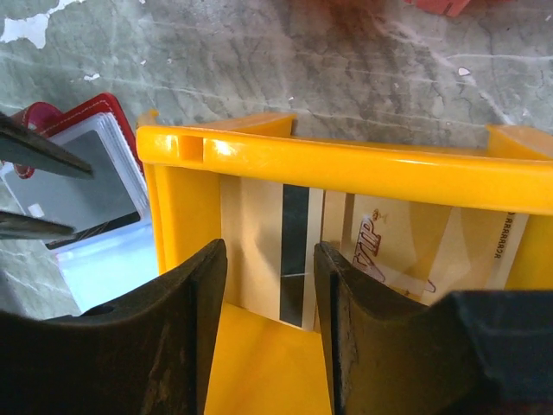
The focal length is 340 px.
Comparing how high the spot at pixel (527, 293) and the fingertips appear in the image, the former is lower.
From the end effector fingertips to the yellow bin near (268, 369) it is 0.054 m.
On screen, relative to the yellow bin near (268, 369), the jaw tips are higher.
